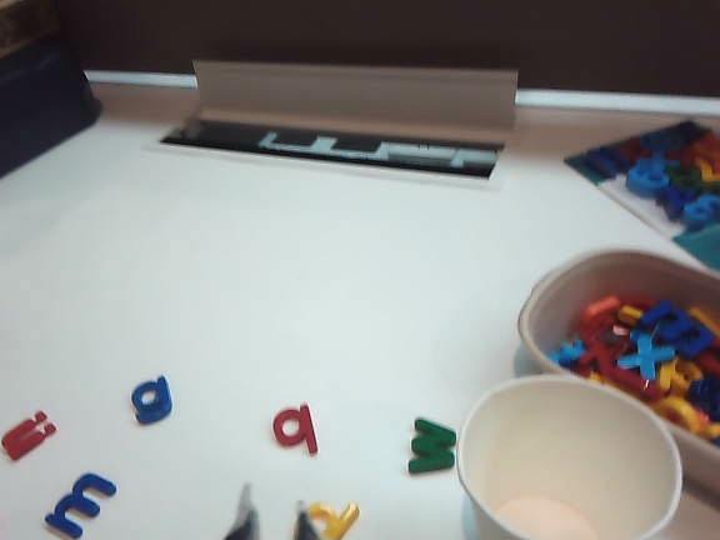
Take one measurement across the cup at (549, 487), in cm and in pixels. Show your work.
Actual span ≈ 7.2 cm
Edges: (463, 487), (681, 487)
Span in the image = 681 - 463 = 218 px
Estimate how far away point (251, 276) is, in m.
0.442
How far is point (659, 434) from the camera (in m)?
0.206
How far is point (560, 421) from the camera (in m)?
0.238
